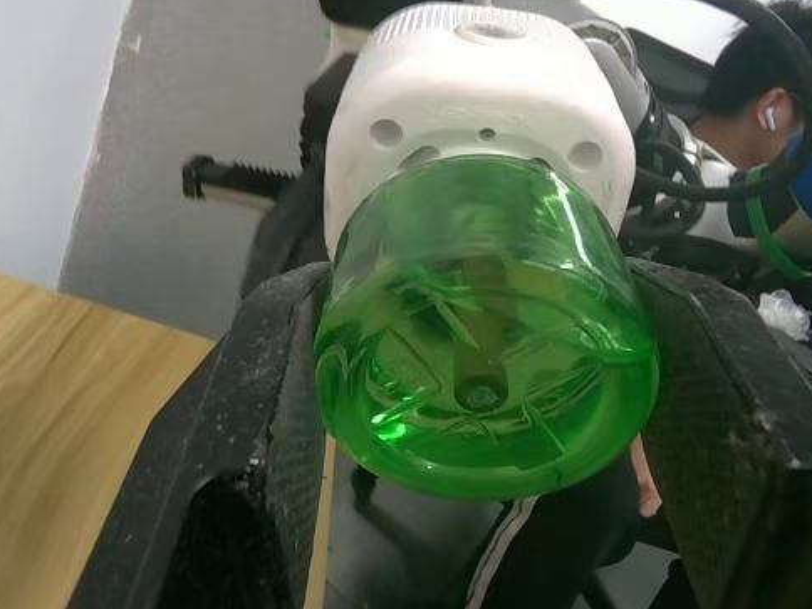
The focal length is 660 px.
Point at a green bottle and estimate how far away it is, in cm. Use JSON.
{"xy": [490, 368], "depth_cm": 8.3}
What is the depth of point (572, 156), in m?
0.115
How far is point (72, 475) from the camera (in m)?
0.368
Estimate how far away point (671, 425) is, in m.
0.079
